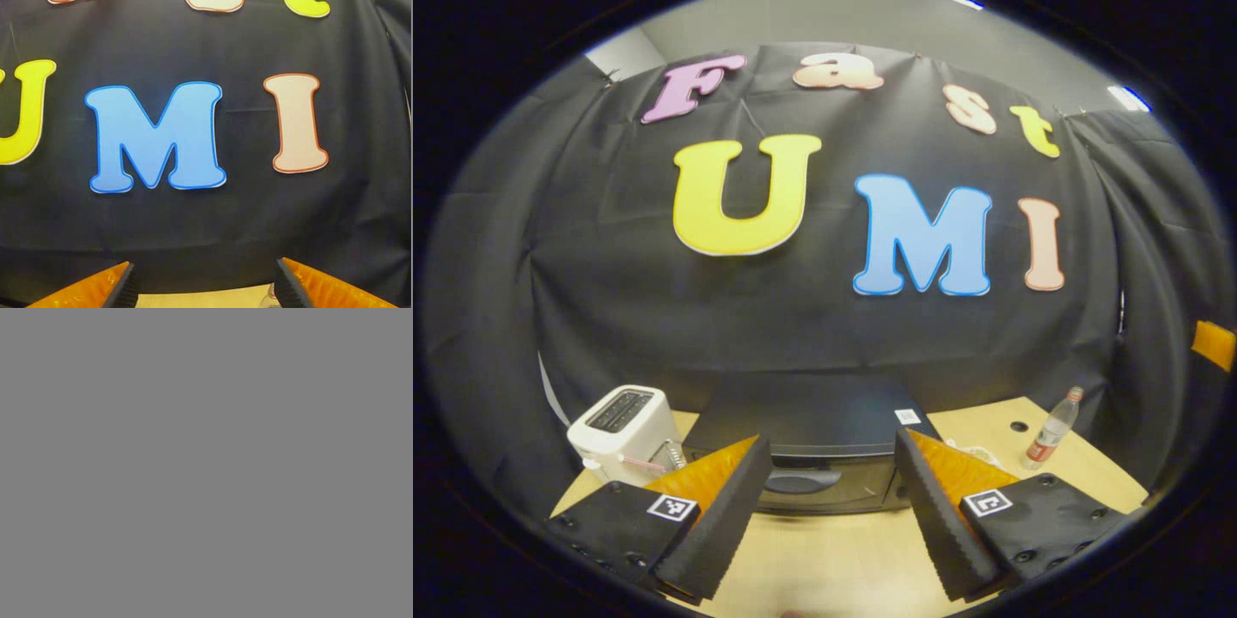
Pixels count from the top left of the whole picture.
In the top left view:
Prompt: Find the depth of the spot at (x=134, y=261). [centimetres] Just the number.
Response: 64.9

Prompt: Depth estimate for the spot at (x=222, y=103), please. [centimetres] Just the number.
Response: 66.7

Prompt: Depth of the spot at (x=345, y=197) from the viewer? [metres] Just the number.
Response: 0.724

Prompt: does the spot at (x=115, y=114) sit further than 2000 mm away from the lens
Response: No.

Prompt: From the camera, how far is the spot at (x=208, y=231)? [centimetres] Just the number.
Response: 67.4

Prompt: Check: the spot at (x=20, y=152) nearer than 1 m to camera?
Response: Yes.

